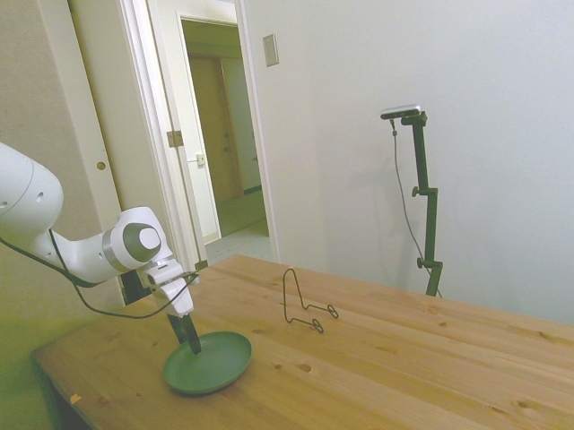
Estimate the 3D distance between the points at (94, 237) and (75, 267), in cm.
6.5
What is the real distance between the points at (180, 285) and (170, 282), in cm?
2.1
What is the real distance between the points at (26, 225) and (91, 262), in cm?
19.6
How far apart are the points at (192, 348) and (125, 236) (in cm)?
29.1
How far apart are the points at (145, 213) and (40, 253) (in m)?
0.218
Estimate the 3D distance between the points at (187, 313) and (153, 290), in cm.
9.7
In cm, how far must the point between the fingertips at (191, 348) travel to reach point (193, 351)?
4.9
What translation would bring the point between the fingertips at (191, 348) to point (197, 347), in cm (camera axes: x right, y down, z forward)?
2.5, -1.7, -3.9
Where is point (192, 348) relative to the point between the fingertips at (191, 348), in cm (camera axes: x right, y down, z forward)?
1.4, -1.5, -4.6
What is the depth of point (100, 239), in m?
0.697
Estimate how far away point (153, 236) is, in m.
0.746
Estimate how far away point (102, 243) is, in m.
0.689
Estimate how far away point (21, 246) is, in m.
0.577
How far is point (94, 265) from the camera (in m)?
0.691
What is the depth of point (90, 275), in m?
0.700
